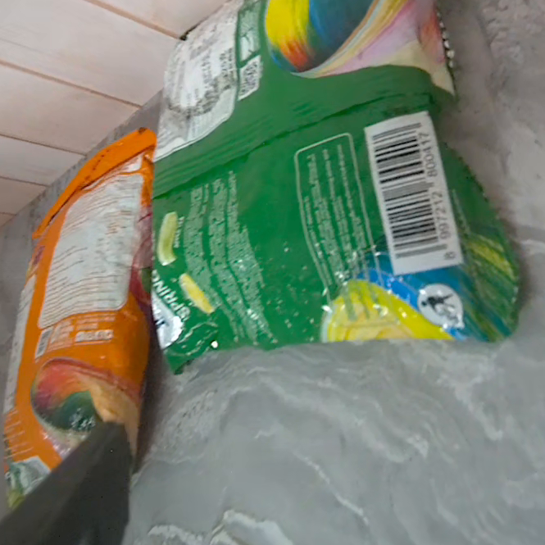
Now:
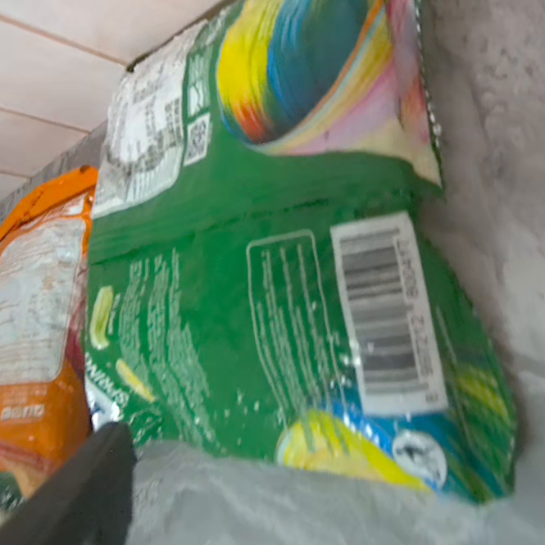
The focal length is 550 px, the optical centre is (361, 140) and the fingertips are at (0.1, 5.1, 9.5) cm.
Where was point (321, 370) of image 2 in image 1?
[359, 245]
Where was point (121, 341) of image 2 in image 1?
[186, 252]
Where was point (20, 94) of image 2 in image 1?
[84, 68]
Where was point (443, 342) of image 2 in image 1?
[458, 216]
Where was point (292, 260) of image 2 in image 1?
[334, 158]
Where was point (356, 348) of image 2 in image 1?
[387, 221]
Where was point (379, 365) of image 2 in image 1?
[406, 232]
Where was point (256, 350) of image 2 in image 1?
[303, 237]
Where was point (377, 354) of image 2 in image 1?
[404, 224]
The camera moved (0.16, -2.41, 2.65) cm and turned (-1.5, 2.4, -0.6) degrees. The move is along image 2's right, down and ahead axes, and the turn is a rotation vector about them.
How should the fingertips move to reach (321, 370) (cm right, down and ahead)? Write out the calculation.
Match in image 1: (359, 245)
Lens distortion: small
Without the rotation = (359, 245) rotated by (1.5, -2.4, 0.6) degrees = (335, 230)
Shift in y = 230 - 370 = -140 px
Pixels from centre = 230 - 140 = 90 px
Depth = (focal length · move down - pixels from centre · move ahead) / shift = (550 · (-2.41) - 90 · 2.65) / (-140) = (-1325.5 - 238.5) / (-140) = -1564 / (-140) = 11.2 cm
Right of the camera ≈ -0.8 cm
Down from the camera ≈ 4.4 cm
From the fingertips = (right, down, depth) - fingertips = (-0.8, 4.4, 11.2) - (0.1, 5.1, 9.5) = (-0.9, -0.7, 1.7) cm
Between the fingers? no
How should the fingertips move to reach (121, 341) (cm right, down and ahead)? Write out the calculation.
Match in image 1: (186, 252)
Lens distortion: small
Without the rotation = (186, 252) rotated by (1.5, -2.4, 0.6) degrees = (160, 237)
Shift in y = 237 - 341 = -104 px
Pixels from centre = 237 - 140 = 97 px
Depth = (focal length · move down - pixels from centre · move ahead) / shift = (550 · (-2.41) - 97 · 2.65) / (-104) = (-1325.5 - 257.05) / (-104) = -1582.55 / (-104) = 15.2 cm
Right of the camera ≈ -6.6 cm
Down from the camera ≈ 5.2 cm
From the fingertips = (right, down, depth) - fingertips = (-6.6, 5.2, 15.2) - (0.1, 5.1, 9.5) = (-6.7, 0.1, 5.7) cm
Between the fingers? no
